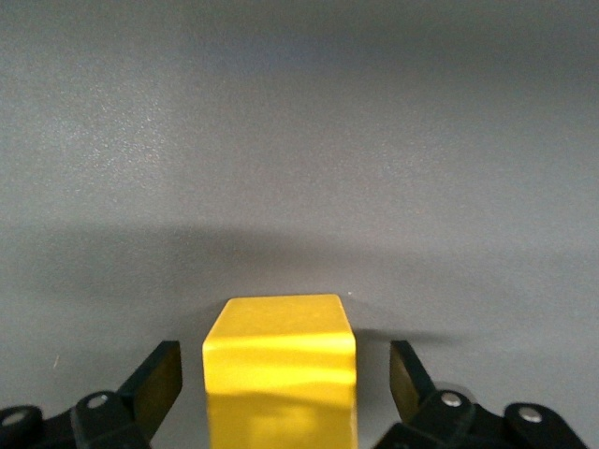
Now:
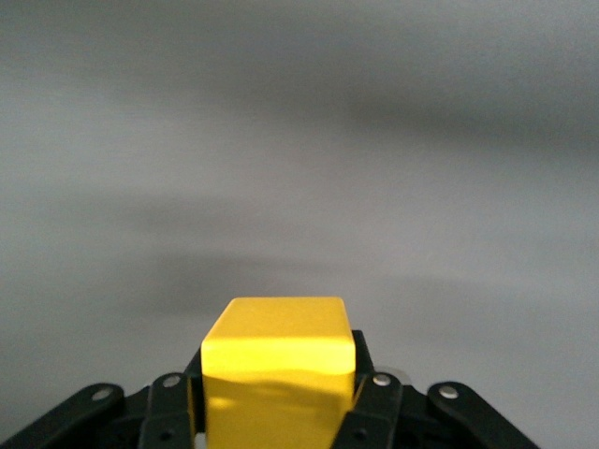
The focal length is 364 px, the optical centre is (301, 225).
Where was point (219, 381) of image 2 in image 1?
moved
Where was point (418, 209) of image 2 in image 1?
[321, 199]
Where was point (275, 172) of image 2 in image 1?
[37, 137]
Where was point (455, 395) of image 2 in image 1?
on the gripper
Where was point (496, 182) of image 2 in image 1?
[465, 144]
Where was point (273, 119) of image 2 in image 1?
[25, 32]
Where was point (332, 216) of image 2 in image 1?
[154, 219]
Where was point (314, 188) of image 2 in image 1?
[114, 165]
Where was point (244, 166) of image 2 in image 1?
out of view
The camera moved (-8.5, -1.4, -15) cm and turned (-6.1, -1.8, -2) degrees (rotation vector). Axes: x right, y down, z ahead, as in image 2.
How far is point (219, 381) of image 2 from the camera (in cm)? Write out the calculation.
Same point in image 1: it moved, so can't triangulate
Depth: about 11.0 cm
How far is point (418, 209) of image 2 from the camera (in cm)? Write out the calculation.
Same point in image 1: (321, 199)
Lens distortion: small
Corrected for the turn = (321, 199) rotated by (6.1, 1.8, 2) degrees = (334, 160)
Parallax in x = 334 - 418 = -84 px
Pixels from centre = 334 - 301 = 33 px
Depth = (focal length * move right - pixels from centre * move ahead) / parallax = (364 * (-8.5) - 33 * (-15)) / (-84) = (-3094 - (-495)) / (-84) = -2599 / (-84) = 30.9 cm
